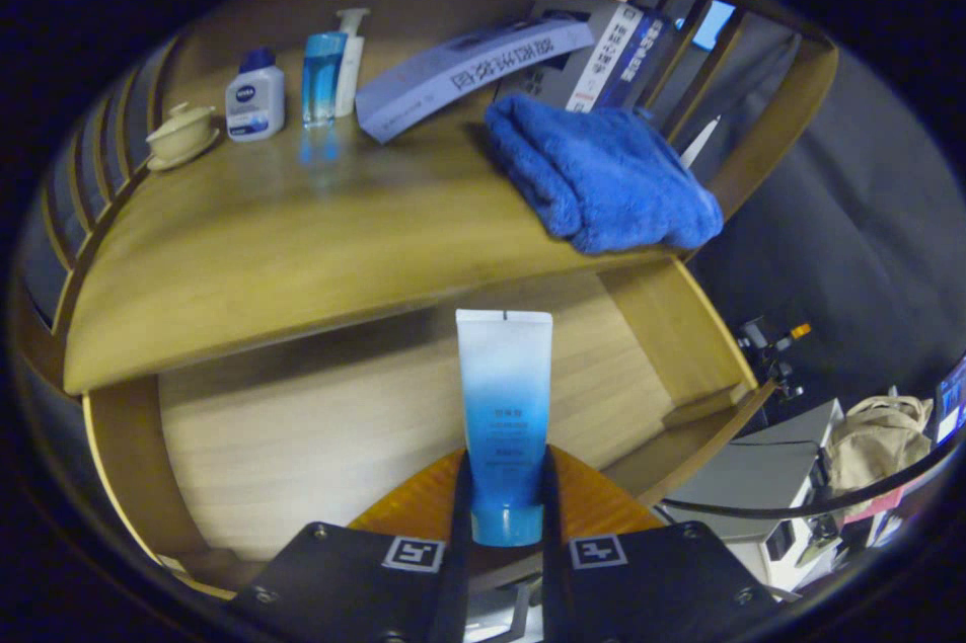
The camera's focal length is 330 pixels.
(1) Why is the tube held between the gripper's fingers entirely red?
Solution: The tube is not red; it fades from white at one end to blue at the other.
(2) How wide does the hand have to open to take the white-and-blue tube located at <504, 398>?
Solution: 32 mm.
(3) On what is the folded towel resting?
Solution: The folded towel is resting on the wooden tabletop, above the open drawer.
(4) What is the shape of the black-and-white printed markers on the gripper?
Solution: Roughly square.
